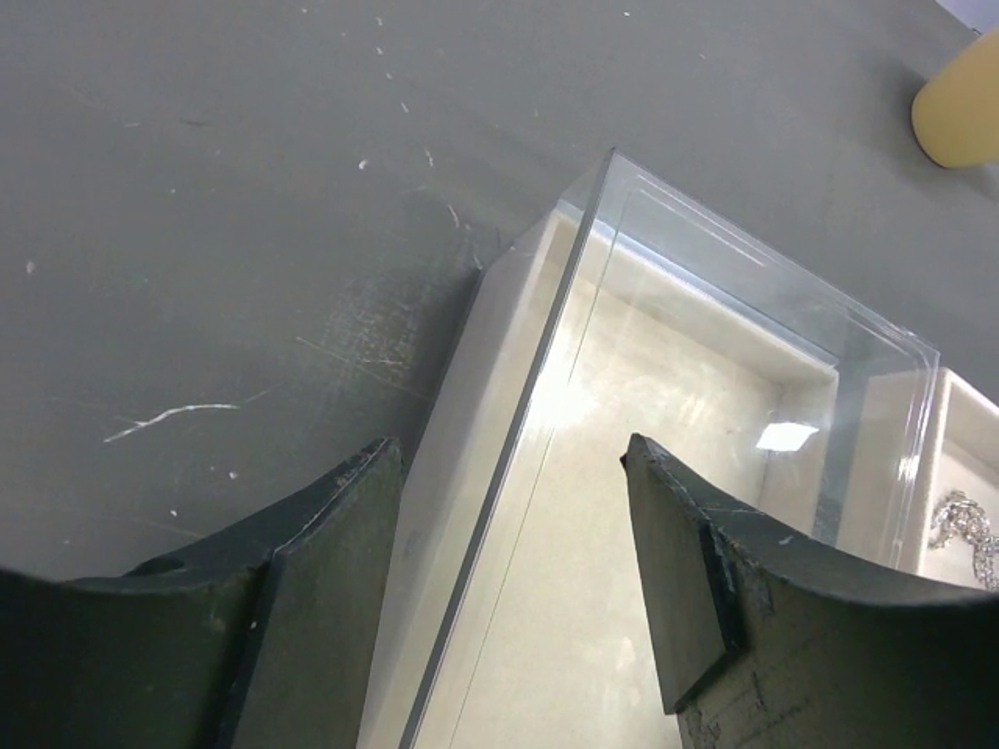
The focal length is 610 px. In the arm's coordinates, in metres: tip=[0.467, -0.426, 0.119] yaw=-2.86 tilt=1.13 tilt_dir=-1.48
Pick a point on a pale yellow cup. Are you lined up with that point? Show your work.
Pale yellow cup: pixel (956, 110)
Where the gripper would land if it went straight down: (467, 465)
Offset right in the picture ≈ 0.320 m
Offset up in the picture ≈ 0.227 m
Picture right, in the arm's axes = (cos(yaw), sin(yaw)) = (cos(-2.86), sin(-2.86)) = (-0.961, -0.278)
Picture up, in the arm's axes = (-sin(yaw), cos(yaw)) = (0.278, -0.961)
Move = offset right × picture right + offset up × picture up = 0.320 × (-0.961, -0.278) + 0.227 × (0.278, -0.961) = (-0.244, -0.307) m
Goal = tip + move = (0.467, -0.426) + (-0.244, -0.307) = (0.223, -0.733) m
Length of the move = √((-0.244)² + (-0.307)²) = 0.392 m
Lined up (within 0.02 m)? 0.392 ≥ 0.02, so no
